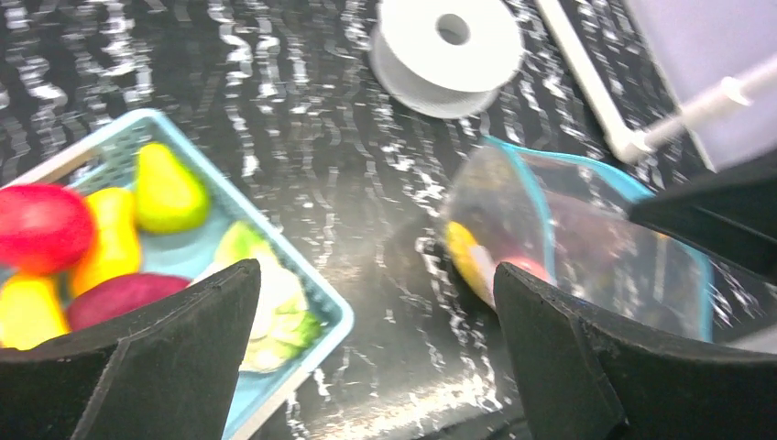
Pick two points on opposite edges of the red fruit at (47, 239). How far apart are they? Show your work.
Actual size ≈ 7.4 cm
Edge pixels: (47, 184), (47, 273)
Size in pixels = 273 - 184 = 89 px
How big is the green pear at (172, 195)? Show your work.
Actual size ≈ 7.8 cm
Edge pixels: (172, 153), (172, 233)
Size in pixels = 233 - 153 = 80 px
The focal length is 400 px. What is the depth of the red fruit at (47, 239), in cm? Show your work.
Distance = focal length · actual size / size in pixels = 400 · 7.4 / 89 = 33.3 cm
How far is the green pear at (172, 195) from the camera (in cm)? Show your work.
Distance = focal length · actual size / size in pixels = 400 · 7.8 / 80 = 39.0 cm
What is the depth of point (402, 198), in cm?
50.8
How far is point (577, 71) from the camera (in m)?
0.627
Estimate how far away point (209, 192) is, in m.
0.400
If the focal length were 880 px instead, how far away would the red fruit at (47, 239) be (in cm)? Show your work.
Distance = focal length · actual size / size in pixels = 880 · 7.4 / 89 = 73.2 cm
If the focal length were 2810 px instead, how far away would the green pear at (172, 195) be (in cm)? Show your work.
Distance = focal length · actual size / size in pixels = 2810 · 7.8 / 80 = 274.0 cm
